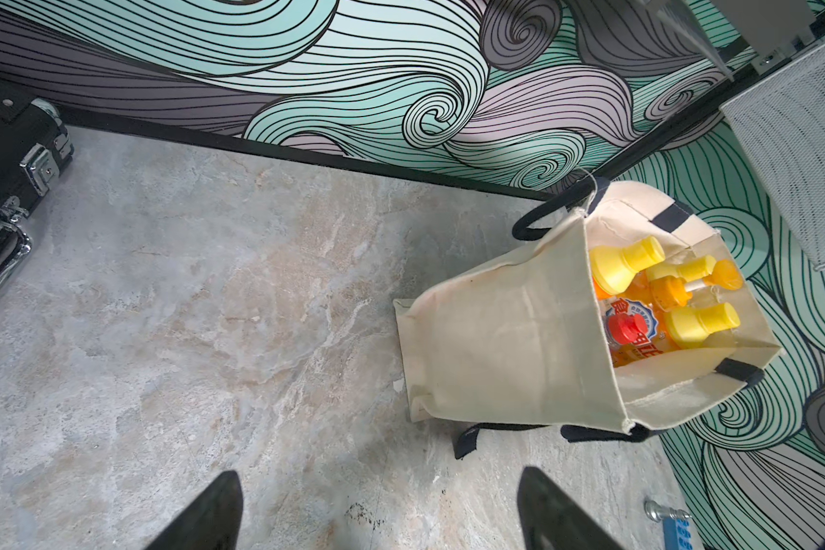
The depth of the yellow bottle at (616, 264) is thirty-five centimetres.
The lateral correction needed for the yellow bottle at (616, 264) is to the right.
The bag at (503, 333) lies roughly twenty-two centimetres from the fingertips.
